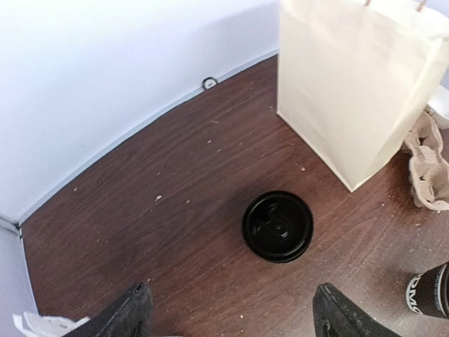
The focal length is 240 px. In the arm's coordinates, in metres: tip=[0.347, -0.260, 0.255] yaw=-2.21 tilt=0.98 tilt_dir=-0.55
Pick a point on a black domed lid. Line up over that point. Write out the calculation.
Black domed lid: pixel (278, 220)
Where the gripper would land: (255, 302)
Gap right in the picture ≈ 0.033 m
Gap up in the picture ≈ 0.103 m
Picture right, in the arm's axes = (cos(yaw), sin(yaw)) = (cos(-2.21), sin(-2.21)) = (-0.597, -0.803)
Picture up, in the arm's axes = (-sin(yaw), cos(yaw)) = (0.803, -0.597)
Move = gap right × picture right + gap up × picture up = 0.033 × (-0.597, -0.803) + 0.103 × (0.803, -0.597) = (0.063, -0.088) m
Target = tip + move = (0.347, -0.260) + (0.063, -0.088) = (0.410, -0.348) m
Length of the move = √(0.063² + (-0.088)²) = 0.108 m
Lined up before the move (within 0.02 m)? 0.108 ≥ 0.02, so no
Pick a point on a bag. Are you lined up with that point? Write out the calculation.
Bag: pixel (363, 63)
Where the gripper would land: (255, 302)
Gap right in the picture ≈ 0.127 m
Gap up in the picture ≈ 0.191 m
Picture right, in the arm's axes = (cos(yaw), sin(yaw)) = (cos(-2.21), sin(-2.21)) = (-0.597, -0.803)
Picture up, in the arm's axes = (-sin(yaw), cos(yaw)) = (0.803, -0.597)
Move = gap right × picture right + gap up × picture up = 0.127 × (-0.597, -0.803) + 0.191 × (0.803, -0.597) = (0.078, -0.216) m
Target = tip + move = (0.347, -0.260) + (0.078, -0.216) = (0.425, -0.476) m
Length of the move = √(0.078² + (-0.216)²) = 0.230 m
Lined up (within 0.02 m)? 0.230 ≥ 0.02, so no
